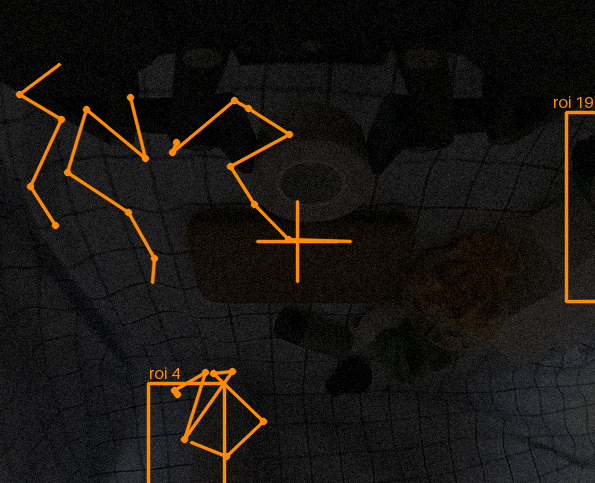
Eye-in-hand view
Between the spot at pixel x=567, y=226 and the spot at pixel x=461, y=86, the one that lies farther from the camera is the spot at pixel x=567, y=226.
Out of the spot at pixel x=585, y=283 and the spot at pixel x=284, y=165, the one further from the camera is the spot at pixel x=585, y=283.
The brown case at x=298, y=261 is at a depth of 0.249 meters.
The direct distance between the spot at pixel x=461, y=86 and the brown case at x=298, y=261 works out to 0.150 meters.
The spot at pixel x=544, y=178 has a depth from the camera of 0.221 meters.
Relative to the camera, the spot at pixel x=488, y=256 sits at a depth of 0.238 meters.
